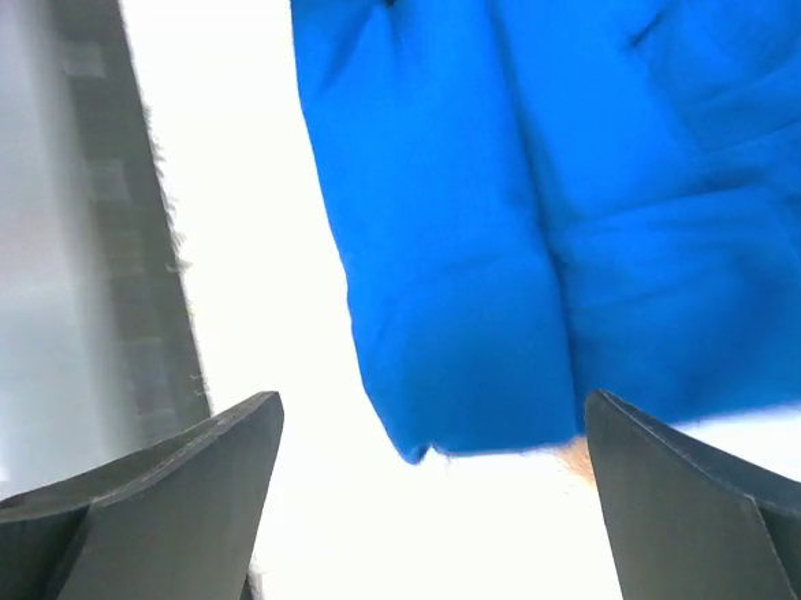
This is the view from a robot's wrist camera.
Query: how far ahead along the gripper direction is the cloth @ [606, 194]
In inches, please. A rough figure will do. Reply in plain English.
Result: Looking down the gripper's axis, the fingertips are behind the cloth @ [606, 194] by 3 inches.
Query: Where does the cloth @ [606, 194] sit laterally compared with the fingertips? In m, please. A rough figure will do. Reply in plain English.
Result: In the left-right direction, the cloth @ [606, 194] is displaced from the claw by 0.06 meters right.
